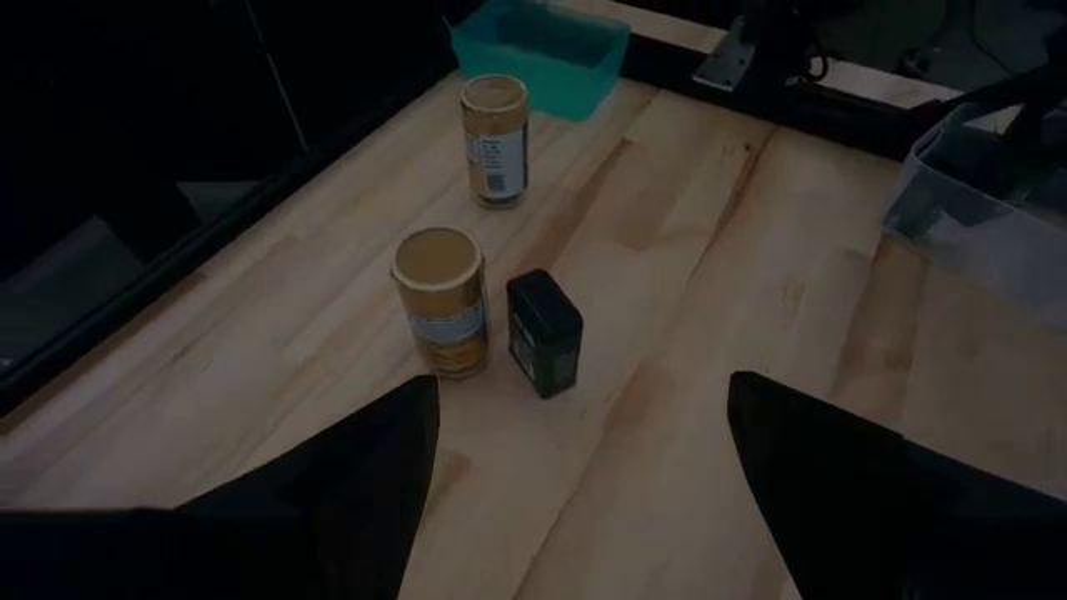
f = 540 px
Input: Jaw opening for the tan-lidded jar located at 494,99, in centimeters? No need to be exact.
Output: The span of the tan-lidded jar located at 494,99 from edge to edge is 5 cm.
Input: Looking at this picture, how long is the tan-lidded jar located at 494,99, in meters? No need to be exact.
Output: The actual length of the tan-lidded jar located at 494,99 is close to 0.12 m.
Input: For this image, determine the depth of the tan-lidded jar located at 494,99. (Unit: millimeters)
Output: The tan-lidded jar located at 494,99 lies at roughly 461 mm from the camera.
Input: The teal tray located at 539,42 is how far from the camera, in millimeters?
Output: The distance between the lens and the teal tray located at 539,42 is 709 mm.
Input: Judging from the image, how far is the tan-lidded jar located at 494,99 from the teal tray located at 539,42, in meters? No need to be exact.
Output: The estimated distance from the teal tray located at 539,42 to the tan-lidded jar located at 494,99 is 0.30 m.
